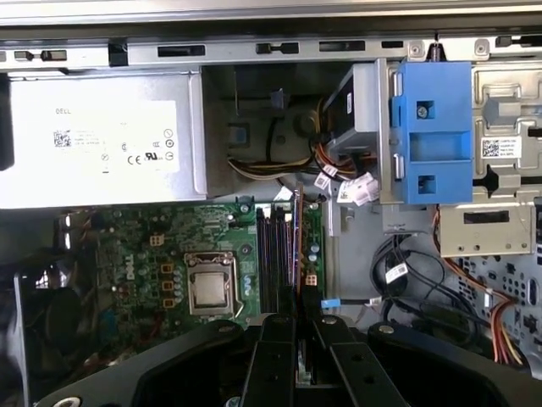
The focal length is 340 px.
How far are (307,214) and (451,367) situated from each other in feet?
0.88

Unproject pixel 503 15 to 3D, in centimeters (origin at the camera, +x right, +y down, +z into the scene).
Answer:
(13.2, -10.9, 18.8)

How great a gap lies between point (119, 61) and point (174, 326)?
10.54 inches

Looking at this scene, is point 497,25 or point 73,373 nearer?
point 497,25

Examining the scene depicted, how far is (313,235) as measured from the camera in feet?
1.16

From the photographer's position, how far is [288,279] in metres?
0.35

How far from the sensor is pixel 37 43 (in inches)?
7.35

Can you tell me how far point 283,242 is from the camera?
1.135 ft

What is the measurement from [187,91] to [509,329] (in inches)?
12.83

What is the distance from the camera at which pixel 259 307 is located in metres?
0.36

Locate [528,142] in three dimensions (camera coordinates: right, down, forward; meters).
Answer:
(0.158, -0.040, 0.204)

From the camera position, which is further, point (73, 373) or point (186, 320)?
point (186, 320)

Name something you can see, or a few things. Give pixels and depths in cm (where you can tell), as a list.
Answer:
- processor socket (208,285): 34.8 cm
- loose cables (356,187)

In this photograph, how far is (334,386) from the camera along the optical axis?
8.4 centimetres

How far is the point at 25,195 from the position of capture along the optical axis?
0.667 feet

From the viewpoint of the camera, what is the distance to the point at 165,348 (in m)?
0.10

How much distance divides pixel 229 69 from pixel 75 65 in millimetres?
88

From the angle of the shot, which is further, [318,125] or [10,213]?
[318,125]
